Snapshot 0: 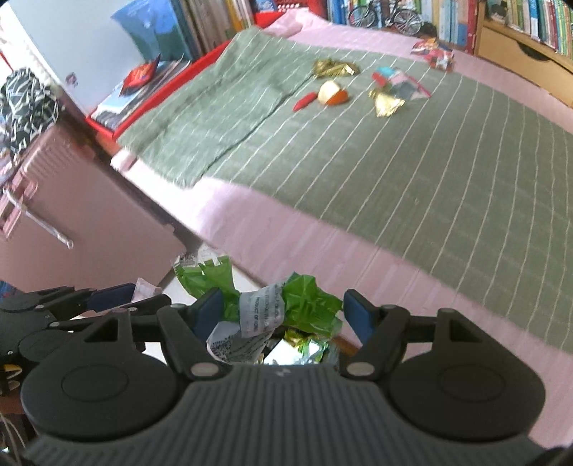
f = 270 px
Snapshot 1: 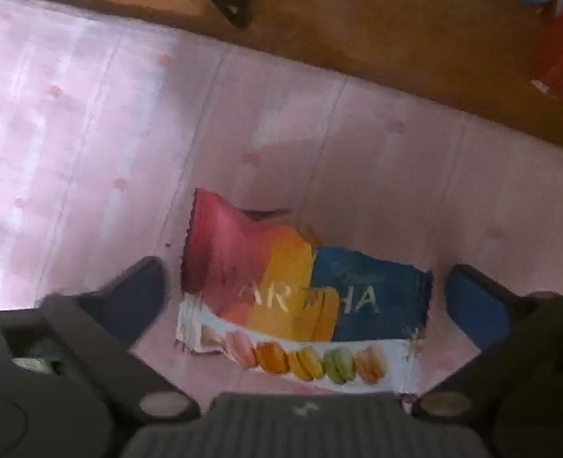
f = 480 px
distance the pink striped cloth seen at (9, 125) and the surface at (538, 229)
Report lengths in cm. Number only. 21
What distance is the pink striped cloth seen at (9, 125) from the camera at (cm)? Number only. 18
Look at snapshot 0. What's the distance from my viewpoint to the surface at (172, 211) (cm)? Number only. 32
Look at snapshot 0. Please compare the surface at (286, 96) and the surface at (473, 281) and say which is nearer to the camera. surface at (473, 281)
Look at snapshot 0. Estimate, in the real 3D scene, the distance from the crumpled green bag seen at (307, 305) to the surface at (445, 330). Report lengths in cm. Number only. 8
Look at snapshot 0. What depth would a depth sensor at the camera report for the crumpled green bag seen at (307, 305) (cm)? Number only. 14
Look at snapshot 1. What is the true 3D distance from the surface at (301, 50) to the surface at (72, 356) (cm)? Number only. 13
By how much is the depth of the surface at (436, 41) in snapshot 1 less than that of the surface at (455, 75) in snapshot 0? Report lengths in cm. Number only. 17
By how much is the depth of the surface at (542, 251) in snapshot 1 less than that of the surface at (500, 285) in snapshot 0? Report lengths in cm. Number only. 3
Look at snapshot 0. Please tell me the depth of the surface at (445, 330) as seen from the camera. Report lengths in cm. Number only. 7
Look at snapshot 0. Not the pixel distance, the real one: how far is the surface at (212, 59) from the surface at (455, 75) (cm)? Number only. 47
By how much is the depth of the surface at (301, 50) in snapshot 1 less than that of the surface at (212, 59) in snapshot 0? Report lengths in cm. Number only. 29
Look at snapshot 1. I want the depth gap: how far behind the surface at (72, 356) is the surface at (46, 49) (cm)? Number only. 11
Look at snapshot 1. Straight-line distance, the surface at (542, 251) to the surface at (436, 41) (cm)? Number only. 8
